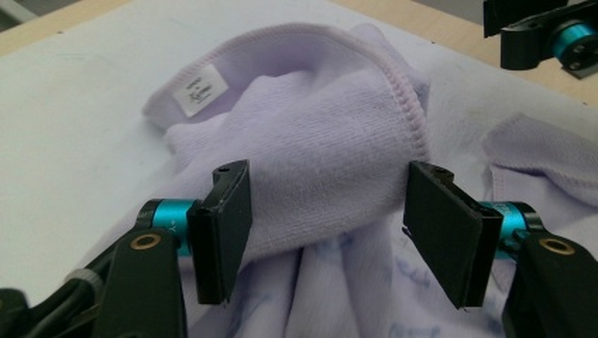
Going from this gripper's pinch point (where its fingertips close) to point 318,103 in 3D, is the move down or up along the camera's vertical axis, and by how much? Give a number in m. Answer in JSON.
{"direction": "up", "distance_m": 0.031}

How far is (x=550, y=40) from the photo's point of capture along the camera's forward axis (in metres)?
0.139

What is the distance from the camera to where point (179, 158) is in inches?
6.74

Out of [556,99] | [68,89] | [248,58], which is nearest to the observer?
[248,58]

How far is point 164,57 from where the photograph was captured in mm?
243

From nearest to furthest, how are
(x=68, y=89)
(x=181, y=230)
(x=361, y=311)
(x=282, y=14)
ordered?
(x=181, y=230)
(x=361, y=311)
(x=68, y=89)
(x=282, y=14)

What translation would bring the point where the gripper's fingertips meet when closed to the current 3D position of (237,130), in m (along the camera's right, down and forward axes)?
(-0.039, -0.026, 0.031)

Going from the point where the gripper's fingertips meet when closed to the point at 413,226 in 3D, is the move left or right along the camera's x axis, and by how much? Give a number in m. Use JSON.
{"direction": "right", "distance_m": 0.027}

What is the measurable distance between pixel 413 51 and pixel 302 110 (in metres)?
0.200

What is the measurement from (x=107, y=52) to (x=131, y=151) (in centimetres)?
11.0

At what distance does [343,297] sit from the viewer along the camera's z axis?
13.2cm

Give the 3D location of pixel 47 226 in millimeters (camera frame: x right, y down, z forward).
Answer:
(-131, 30, 157)

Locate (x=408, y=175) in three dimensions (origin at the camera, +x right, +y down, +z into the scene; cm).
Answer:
(3.7, 0.2, 10.5)

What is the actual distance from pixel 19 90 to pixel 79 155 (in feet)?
0.271

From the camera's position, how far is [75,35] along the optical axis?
0.252 meters

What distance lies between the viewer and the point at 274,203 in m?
0.108

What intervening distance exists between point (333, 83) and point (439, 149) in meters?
0.116

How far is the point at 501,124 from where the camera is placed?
0.724 ft

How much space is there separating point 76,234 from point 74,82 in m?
0.126

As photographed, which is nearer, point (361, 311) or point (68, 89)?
point (361, 311)

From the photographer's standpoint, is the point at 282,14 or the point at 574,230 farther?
the point at 282,14

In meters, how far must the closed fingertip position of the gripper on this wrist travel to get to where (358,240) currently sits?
0.042

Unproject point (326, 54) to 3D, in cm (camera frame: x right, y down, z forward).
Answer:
(1.2, -5.2, 13.7)

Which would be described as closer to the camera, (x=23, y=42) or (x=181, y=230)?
(x=181, y=230)

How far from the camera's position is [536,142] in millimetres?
212

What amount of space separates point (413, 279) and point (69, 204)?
7.30 inches

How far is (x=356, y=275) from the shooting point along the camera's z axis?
0.141m
